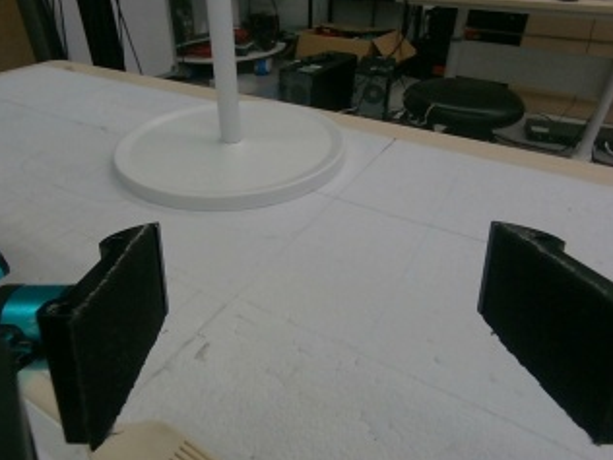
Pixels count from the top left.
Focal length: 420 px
**Question:** closest to cam between the spot at pixel (78,105) and the white stand at (227,152)? Reply in plain English.
**Answer:** the white stand at (227,152)

**Question:** closest to cam between the spot at pixel (319,18) and the spot at pixel (313,253)? Reply in plain English.
**Answer:** the spot at pixel (313,253)

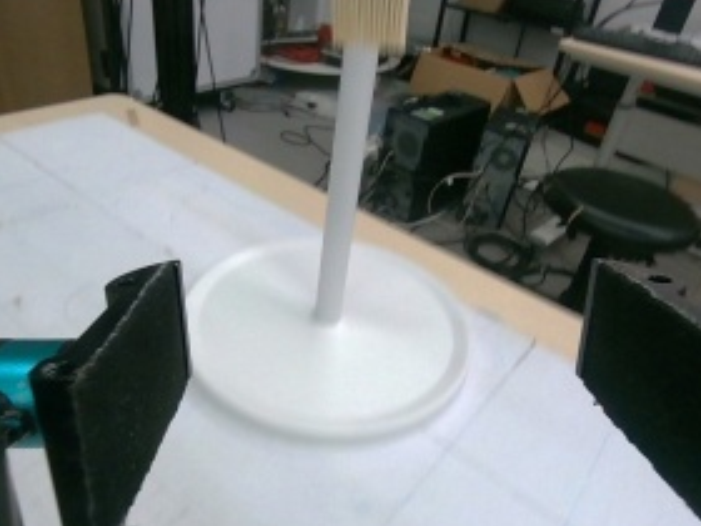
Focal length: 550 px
**Question:** closest to cam between the spot at pixel (371,194) and the pole at (341,186)? Reply in plain English.
**Answer:** the pole at (341,186)

**Question:** closest to cam between the spot at pixel (376,484) and the spot at pixel (674,196)? Reply in plain English.
**Answer:** the spot at pixel (376,484)

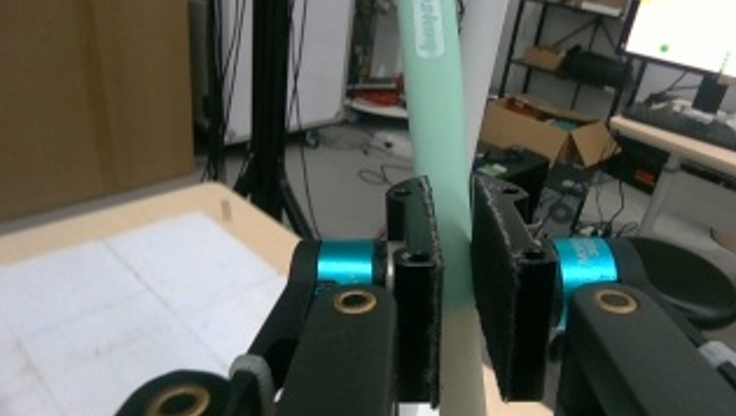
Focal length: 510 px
**Question:** closest to cam between the spot at pixel (12,206) and the mint-green handle at (435,99)? Reply in plain English.
**Answer:** the mint-green handle at (435,99)

**Question:** closest to cam between the spot at pixel (96,22) and the spot at pixel (732,167)? Reply in plain English.
**Answer:** the spot at pixel (732,167)

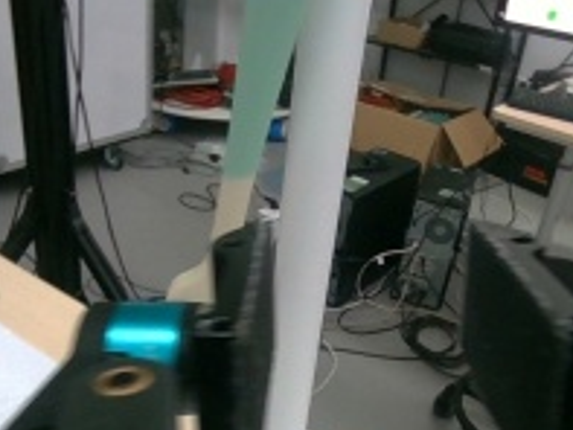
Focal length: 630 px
**Question:** closest to cam between the spot at pixel (138,158) and the spot at pixel (455,268)? Reply in plain English.
**Answer:** the spot at pixel (455,268)

**Question:** closest to cam between the spot at pixel (519,42) and the spot at pixel (50,251)? Reply in plain English.
**Answer:** the spot at pixel (50,251)

